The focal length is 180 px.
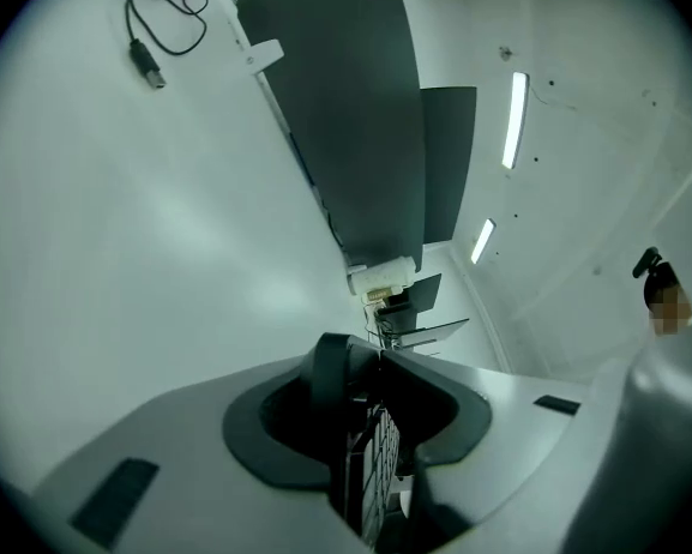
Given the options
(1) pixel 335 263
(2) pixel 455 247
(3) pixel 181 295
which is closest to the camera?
(3) pixel 181 295

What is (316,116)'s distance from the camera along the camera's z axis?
0.245 metres

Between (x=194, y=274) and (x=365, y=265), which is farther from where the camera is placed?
(x=365, y=265)

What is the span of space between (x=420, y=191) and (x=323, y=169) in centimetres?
22.9

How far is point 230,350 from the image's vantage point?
0.098 meters

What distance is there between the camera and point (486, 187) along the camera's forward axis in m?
2.705

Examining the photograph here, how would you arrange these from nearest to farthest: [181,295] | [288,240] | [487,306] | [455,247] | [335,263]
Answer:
[181,295]
[288,240]
[335,263]
[487,306]
[455,247]

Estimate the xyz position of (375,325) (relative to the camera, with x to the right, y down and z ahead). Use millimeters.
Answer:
(168, 275, 1003)

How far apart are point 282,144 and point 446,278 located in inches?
187.08

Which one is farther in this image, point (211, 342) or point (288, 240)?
point (288, 240)

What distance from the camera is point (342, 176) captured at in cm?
34.8

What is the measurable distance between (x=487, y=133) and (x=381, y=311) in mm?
3454

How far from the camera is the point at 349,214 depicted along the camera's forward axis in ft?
1.410

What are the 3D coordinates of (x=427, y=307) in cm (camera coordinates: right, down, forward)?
(68.1, 26.3, 144.1)

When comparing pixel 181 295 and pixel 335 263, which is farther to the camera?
pixel 335 263

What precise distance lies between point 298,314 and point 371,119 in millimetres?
338

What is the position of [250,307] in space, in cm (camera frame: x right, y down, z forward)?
(-7.1, 2.3, 12.6)

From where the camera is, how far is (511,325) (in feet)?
10.462

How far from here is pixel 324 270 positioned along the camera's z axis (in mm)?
337

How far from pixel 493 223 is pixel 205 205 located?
3.574 metres

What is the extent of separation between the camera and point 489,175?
247.4cm

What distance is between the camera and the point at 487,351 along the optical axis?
319.1cm

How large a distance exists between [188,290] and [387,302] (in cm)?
116.7
